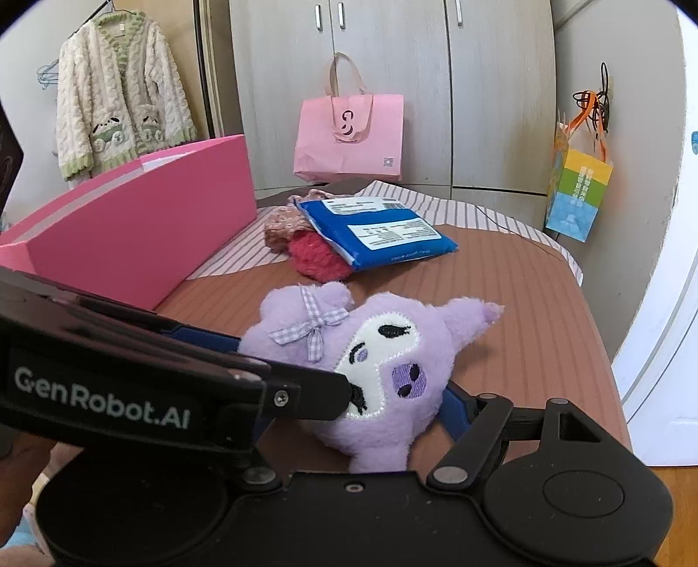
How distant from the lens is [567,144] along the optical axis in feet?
1.607

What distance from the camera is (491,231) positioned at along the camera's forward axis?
1.078 ft

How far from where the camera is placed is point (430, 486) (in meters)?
0.054

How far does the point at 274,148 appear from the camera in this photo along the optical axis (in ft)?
3.284

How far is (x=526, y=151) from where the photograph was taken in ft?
2.769

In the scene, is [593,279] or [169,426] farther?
[593,279]

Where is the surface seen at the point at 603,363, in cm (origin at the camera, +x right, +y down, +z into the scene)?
(16.7, 3.6, 16.8)

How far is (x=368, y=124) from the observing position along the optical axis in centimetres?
81.0

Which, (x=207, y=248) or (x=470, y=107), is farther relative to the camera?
(x=470, y=107)

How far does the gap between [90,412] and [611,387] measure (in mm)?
236

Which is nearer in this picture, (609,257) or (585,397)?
(585,397)

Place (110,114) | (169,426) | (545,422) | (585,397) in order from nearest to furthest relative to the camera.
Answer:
(169,426) < (545,422) < (585,397) < (110,114)

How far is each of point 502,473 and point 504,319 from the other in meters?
0.175

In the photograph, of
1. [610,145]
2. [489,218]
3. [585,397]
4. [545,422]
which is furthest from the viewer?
[610,145]

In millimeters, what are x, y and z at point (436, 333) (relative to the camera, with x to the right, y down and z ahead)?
(33, 10, 127)

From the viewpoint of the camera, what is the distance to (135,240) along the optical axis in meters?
0.211

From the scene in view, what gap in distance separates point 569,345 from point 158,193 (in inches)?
13.13

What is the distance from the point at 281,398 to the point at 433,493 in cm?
5.5

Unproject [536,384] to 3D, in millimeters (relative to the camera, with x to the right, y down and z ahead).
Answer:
(105, 43, 162)

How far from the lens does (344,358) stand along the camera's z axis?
0.124 m

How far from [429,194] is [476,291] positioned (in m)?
0.865

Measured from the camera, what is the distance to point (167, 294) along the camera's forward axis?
258 mm

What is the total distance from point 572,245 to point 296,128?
91.9 cm
